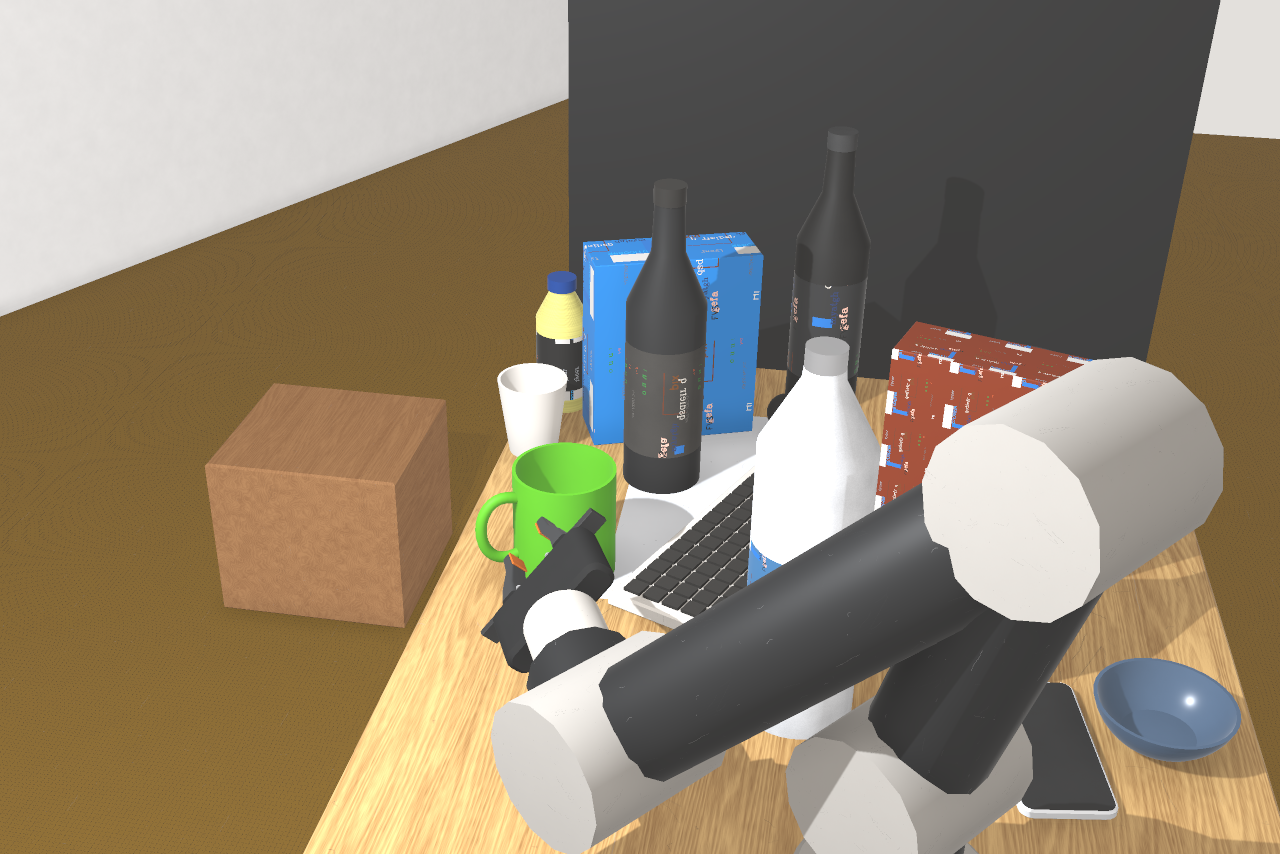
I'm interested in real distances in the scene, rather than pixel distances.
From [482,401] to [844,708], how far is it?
249.4 centimetres

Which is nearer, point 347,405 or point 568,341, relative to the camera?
point 568,341

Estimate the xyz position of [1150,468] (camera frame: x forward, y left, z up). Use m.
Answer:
(0.708, -0.244, -0.020)

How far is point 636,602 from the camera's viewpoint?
1.257 metres

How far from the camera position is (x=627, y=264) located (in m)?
1.428

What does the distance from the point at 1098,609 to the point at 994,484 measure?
62.5 centimetres

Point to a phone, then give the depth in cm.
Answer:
[1064, 762], 110.0 cm

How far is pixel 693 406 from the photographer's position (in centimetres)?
140.4

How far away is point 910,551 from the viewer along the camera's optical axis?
0.768 metres

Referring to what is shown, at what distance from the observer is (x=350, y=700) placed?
8.458ft

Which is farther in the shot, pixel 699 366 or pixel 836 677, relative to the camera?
pixel 699 366

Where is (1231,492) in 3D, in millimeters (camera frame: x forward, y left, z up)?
(3255, -1298, -144)

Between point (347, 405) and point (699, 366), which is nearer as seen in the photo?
point (699, 366)

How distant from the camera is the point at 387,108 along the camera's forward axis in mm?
4925

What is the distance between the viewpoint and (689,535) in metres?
1.343

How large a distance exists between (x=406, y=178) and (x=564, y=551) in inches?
157.61

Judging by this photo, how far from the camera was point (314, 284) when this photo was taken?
13.592 feet

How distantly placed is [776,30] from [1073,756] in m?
0.885
